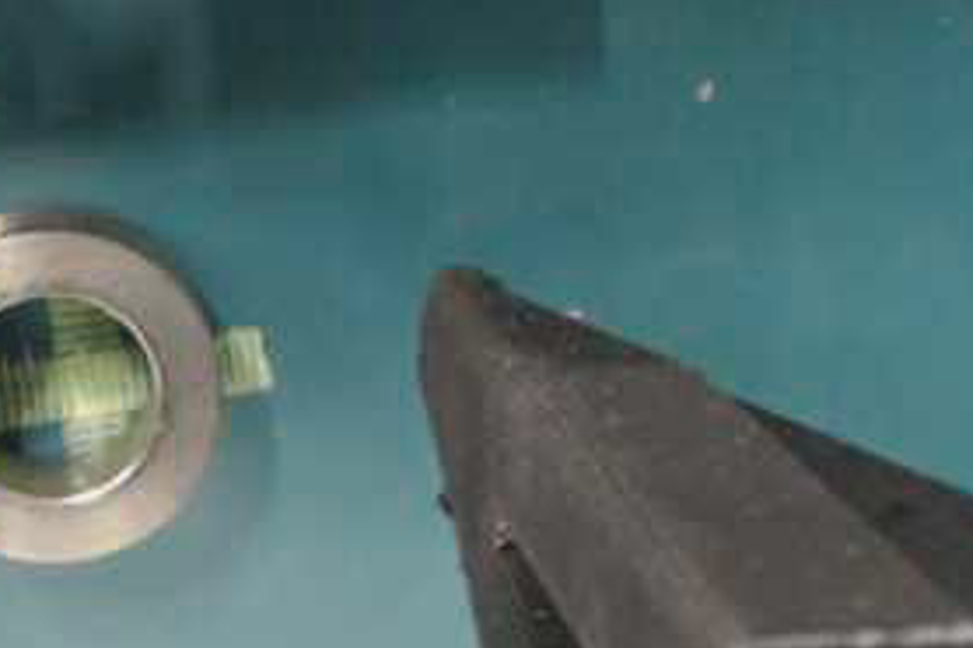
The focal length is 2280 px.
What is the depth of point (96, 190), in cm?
16.9
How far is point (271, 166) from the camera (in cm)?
16.9
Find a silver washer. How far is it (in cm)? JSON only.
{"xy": [29, 253], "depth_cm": 16.7}
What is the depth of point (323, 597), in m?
0.177
